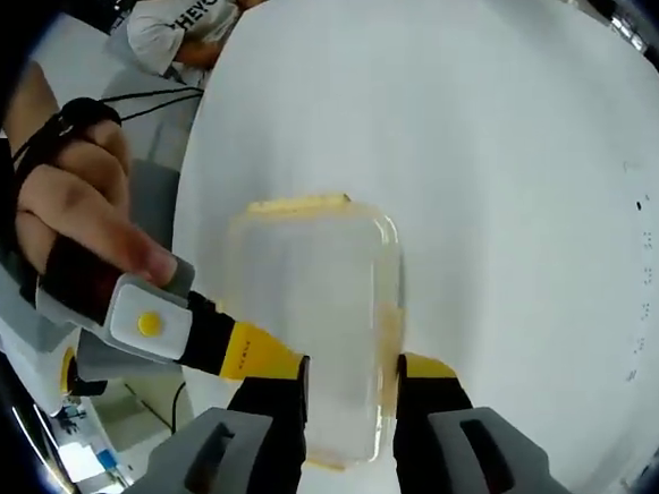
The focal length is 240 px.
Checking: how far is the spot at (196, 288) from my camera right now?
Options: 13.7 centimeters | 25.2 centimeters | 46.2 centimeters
25.2 centimeters
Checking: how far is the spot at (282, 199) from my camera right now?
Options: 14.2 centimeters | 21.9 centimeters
21.9 centimeters
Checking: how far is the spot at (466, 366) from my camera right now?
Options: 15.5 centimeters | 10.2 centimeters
15.5 centimeters
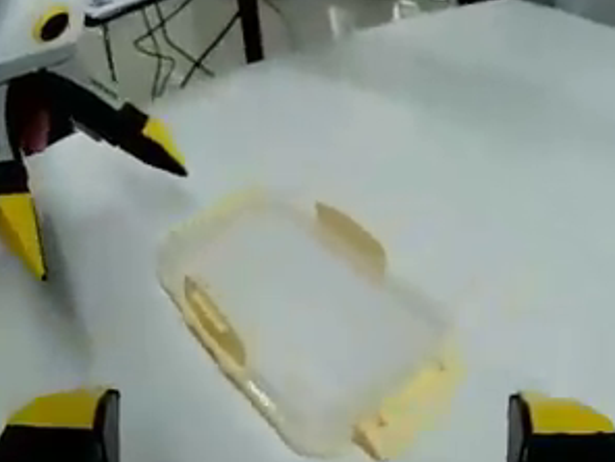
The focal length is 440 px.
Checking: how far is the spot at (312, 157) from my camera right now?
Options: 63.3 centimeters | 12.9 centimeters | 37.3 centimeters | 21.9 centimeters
37.3 centimeters
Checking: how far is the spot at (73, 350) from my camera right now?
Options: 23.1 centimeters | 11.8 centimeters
23.1 centimeters
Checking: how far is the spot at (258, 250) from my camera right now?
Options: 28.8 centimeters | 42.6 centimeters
28.8 centimeters
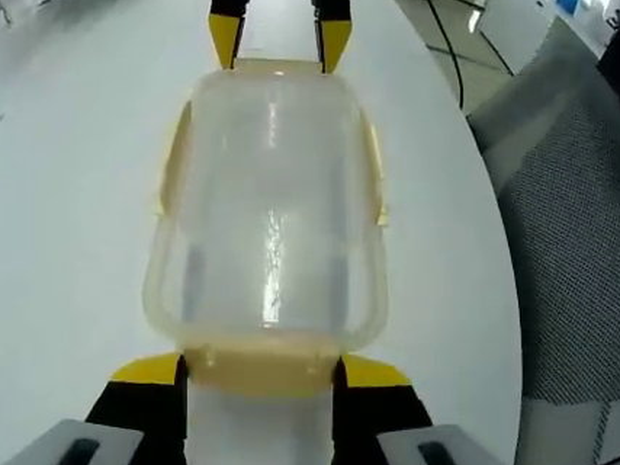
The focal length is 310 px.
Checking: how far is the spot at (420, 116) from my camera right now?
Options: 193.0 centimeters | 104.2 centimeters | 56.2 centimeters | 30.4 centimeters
30.4 centimeters
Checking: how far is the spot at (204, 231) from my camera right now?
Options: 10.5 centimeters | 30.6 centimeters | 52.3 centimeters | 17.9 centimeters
17.9 centimeters
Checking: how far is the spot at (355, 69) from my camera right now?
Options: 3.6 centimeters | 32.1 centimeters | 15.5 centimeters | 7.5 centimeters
32.1 centimeters
